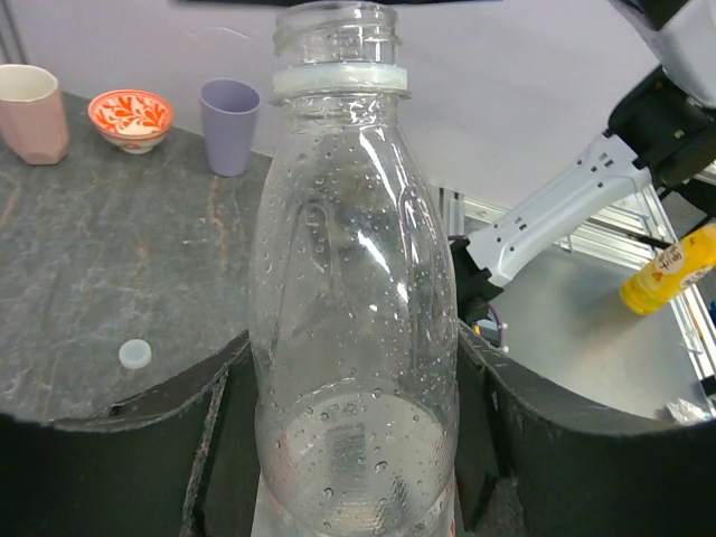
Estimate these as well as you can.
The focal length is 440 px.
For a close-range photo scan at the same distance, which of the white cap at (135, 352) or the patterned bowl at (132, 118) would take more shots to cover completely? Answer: The patterned bowl
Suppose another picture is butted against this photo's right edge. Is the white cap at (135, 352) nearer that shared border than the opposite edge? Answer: No
